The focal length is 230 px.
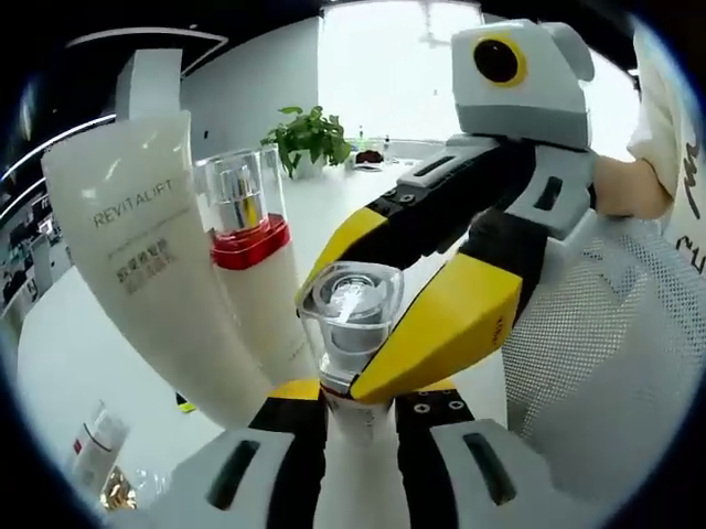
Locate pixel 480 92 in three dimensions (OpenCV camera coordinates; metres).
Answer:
(0.060, -0.085, 0.080)

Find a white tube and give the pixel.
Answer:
[149,254]

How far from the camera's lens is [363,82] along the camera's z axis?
1823 mm

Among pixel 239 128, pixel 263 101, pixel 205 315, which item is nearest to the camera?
pixel 205 315

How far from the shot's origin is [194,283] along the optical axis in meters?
0.07

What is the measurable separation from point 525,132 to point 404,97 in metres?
2.36

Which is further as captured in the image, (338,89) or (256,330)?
(338,89)

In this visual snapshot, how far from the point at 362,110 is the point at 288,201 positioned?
1.95 metres

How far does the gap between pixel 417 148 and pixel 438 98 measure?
1.904 feet

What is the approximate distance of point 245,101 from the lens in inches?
81.84

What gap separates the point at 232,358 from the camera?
87mm

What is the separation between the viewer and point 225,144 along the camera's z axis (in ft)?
7.84

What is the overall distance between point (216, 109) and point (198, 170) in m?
3.42

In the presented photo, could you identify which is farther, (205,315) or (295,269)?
(295,269)

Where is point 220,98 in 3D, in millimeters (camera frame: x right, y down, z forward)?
(-1817, -2168, 2079)

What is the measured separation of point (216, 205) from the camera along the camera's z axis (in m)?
0.08

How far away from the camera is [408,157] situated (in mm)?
2067

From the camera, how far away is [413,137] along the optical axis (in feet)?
6.56
